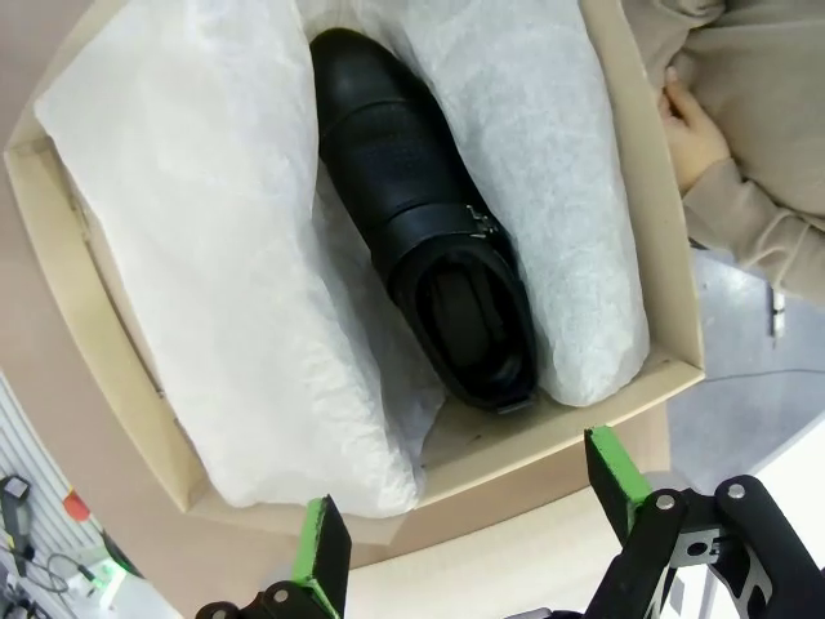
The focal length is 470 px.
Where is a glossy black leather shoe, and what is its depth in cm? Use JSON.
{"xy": [442, 252], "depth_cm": 23.6}
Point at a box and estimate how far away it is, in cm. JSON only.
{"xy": [499, 445], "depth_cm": 28.3}
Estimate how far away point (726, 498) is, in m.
0.09
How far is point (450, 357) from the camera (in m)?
0.27
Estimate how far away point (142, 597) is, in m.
0.56
